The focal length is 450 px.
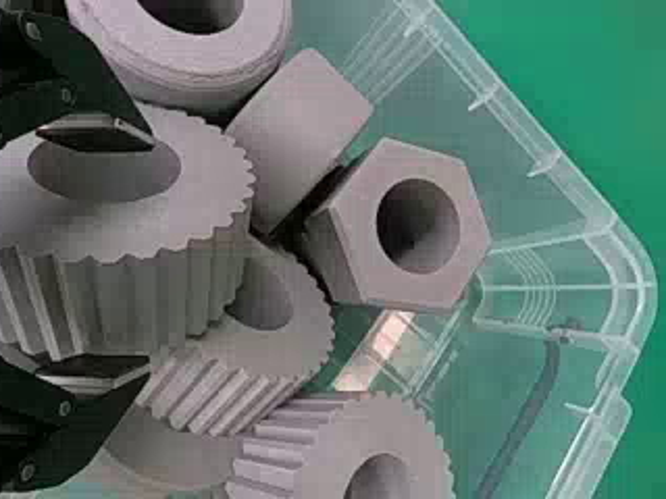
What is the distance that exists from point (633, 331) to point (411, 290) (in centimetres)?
12.0

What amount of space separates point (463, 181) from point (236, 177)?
131 millimetres

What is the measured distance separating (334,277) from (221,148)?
0.095 m

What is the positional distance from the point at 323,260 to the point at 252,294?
0.043m

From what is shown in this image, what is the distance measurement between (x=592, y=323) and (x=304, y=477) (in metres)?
0.181

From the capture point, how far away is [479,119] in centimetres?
22.8

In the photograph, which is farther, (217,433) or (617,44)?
(617,44)

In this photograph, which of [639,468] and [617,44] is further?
[617,44]

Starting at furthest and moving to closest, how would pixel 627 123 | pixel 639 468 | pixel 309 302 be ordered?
1. pixel 627 123
2. pixel 639 468
3. pixel 309 302

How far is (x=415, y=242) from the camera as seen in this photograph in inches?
10.69

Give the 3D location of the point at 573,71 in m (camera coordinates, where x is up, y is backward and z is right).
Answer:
(0.179, -0.443, 0.242)

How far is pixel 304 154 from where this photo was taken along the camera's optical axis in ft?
0.716

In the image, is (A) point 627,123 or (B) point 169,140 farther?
(A) point 627,123

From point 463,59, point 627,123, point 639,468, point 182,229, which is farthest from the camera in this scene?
point 627,123

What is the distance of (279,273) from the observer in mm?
245

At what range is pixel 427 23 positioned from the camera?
0.207 metres

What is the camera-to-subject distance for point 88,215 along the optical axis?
0.481ft

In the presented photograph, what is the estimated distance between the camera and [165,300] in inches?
6.34

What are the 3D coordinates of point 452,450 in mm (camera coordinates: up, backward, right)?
(-122, -269, 73)

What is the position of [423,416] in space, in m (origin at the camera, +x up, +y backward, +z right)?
(-0.085, -0.226, 0.046)

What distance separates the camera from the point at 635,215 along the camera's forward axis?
446mm

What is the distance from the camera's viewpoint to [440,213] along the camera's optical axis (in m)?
0.253

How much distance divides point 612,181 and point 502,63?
0.164m
